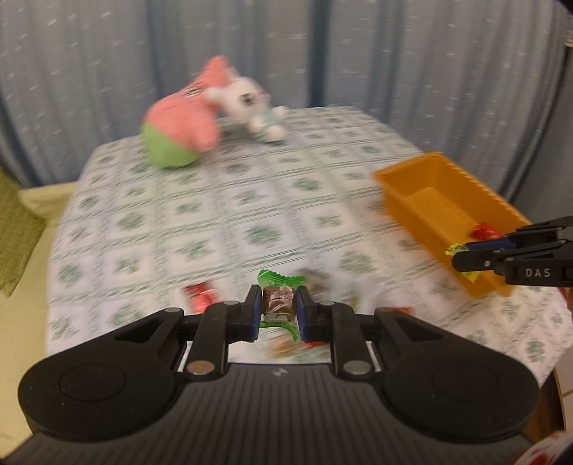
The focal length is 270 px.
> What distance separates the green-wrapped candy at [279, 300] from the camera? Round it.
The depth of the green-wrapped candy at [279, 300] is 14cm.
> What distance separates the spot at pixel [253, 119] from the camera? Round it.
The depth of the spot at pixel [253, 119] is 52cm.
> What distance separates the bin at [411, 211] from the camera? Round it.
The depth of the bin at [411, 211] is 34cm.
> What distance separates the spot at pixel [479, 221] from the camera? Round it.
The depth of the spot at pixel [479, 221] is 40cm.
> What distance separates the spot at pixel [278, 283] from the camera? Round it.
The depth of the spot at pixel [278, 283] is 15cm.
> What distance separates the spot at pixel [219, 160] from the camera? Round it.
The depth of the spot at pixel [219, 160] is 52cm.
